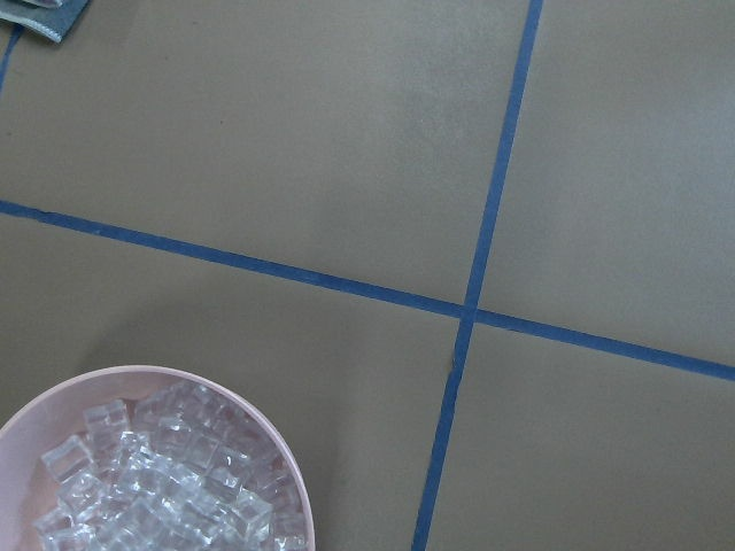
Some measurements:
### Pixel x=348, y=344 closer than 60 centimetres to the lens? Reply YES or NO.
YES

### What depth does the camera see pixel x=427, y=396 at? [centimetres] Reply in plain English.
Pixel x=427, y=396 has a depth from the camera of 39.0 centimetres.

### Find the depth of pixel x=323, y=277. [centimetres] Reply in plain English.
The camera sees pixel x=323, y=277 at a depth of 40.1 centimetres.

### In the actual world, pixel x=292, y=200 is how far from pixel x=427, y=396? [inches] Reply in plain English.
Between pixel x=292, y=200 and pixel x=427, y=396, the distance is 7.1 inches.

